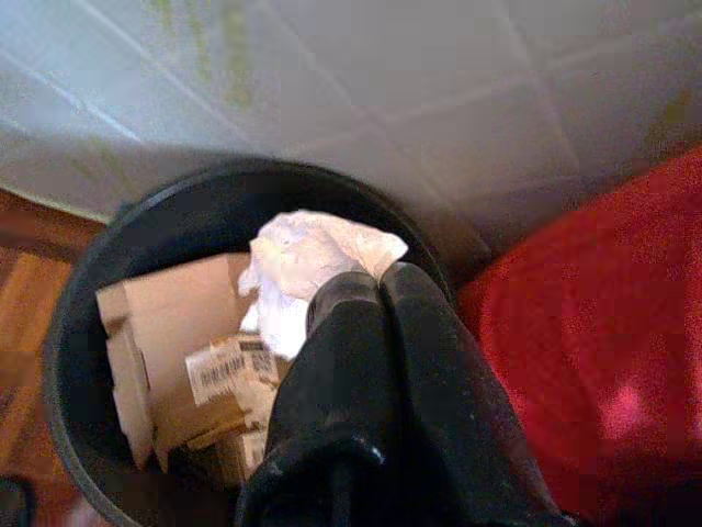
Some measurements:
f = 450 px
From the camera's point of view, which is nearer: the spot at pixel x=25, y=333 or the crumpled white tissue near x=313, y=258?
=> It looks like the crumpled white tissue near x=313, y=258 is nearer.
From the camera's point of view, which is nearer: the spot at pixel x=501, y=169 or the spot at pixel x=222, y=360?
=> It looks like the spot at pixel x=501, y=169 is nearer.
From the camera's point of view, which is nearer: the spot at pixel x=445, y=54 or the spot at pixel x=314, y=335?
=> It looks like the spot at pixel x=314, y=335 is nearer.
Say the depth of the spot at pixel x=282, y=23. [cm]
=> 24.8 centimetres.
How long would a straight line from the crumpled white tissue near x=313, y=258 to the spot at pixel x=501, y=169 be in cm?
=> 26.7 centimetres
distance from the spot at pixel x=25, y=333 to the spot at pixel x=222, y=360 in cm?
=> They're about 37.7 centimetres apart.
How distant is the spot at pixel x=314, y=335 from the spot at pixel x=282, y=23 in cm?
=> The distance is about 23.3 centimetres.
